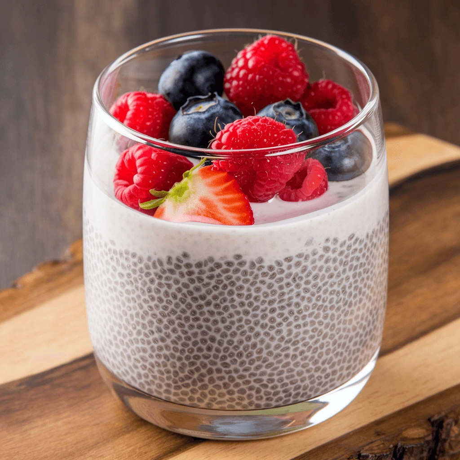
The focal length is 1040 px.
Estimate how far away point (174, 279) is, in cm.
25.3
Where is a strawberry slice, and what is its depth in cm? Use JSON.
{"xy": [203, 199], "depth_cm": 24.4}
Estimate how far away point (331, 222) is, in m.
0.251
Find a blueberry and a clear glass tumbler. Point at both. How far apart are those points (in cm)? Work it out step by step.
Blueberry: pixel (201, 120), depth ≈ 25.6 cm
Clear glass tumbler: pixel (232, 280), depth ≈ 25.0 cm
Difference across the image ≈ 4.0 cm
Depth difference = 25.6 − 25.0 = 0.6 cm
Straight-line distance = √(difference across the image² + depth difference²) = √(4.0² + 0.6²) = 4.0 cm
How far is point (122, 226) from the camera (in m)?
0.257
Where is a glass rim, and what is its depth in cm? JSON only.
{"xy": [242, 152], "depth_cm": 23.7}
